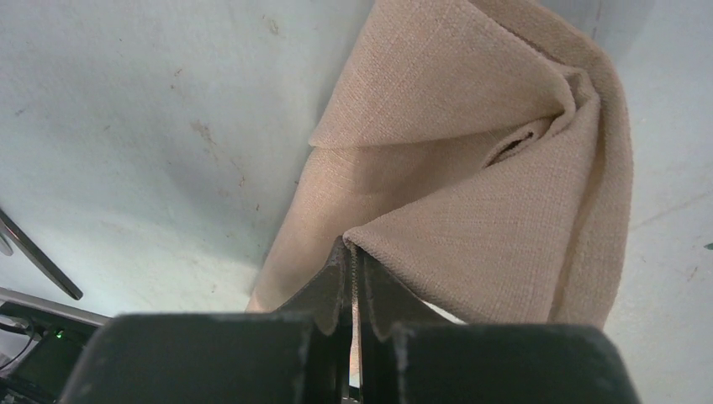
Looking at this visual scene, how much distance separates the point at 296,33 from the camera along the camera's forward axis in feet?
0.453

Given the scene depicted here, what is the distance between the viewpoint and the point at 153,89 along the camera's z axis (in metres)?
0.173

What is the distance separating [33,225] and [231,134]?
245mm

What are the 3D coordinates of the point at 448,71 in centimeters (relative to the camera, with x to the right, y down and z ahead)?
(3.0, -4.4, 12.2)

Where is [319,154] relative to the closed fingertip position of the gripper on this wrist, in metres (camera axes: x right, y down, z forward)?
(-0.016, -0.038, 0.015)

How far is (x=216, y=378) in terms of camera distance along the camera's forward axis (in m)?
0.030

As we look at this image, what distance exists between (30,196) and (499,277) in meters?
0.330

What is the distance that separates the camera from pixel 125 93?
0.587 ft

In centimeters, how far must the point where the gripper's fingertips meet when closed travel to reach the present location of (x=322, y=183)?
3.7

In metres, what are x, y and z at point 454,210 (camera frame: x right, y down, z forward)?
(0.034, 0.003, 0.129)

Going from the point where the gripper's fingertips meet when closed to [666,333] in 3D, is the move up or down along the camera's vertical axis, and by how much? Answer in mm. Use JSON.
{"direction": "down", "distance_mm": 54}

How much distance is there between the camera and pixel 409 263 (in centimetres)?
11.8

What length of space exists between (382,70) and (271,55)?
50 mm

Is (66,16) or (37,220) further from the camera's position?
(37,220)

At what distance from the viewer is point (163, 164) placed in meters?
0.207

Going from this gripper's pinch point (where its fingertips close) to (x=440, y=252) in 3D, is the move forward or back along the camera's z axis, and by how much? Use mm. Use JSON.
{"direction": "back", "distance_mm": 26}

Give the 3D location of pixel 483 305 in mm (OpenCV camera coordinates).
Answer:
(39, 33, 114)

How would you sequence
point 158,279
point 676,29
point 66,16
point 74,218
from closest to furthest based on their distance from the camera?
point 676,29 < point 66,16 < point 74,218 < point 158,279

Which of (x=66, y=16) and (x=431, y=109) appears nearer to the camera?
(x=431, y=109)

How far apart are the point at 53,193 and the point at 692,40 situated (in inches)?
14.07

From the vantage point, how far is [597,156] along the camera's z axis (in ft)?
0.401

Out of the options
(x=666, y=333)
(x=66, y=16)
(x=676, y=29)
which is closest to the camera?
(x=676, y=29)

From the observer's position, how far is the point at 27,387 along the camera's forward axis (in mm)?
389

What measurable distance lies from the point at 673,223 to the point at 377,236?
126 mm

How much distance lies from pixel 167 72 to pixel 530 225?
165 mm

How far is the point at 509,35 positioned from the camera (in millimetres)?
112
